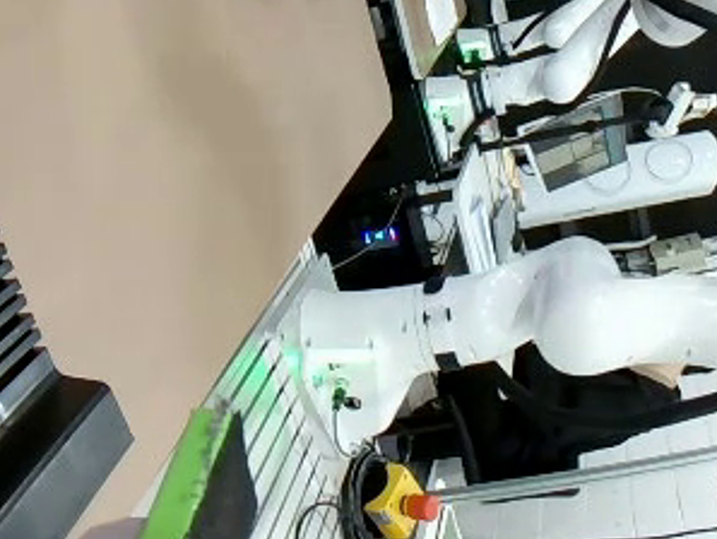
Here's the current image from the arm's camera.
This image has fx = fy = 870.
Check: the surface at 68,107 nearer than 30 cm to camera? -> no
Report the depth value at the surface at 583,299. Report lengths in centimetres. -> 96.1 cm
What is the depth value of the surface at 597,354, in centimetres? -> 96.9 cm
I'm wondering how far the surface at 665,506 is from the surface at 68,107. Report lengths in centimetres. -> 335.9 cm
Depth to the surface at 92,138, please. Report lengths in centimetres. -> 45.7 cm
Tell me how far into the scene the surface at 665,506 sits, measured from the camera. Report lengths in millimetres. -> 3313 mm
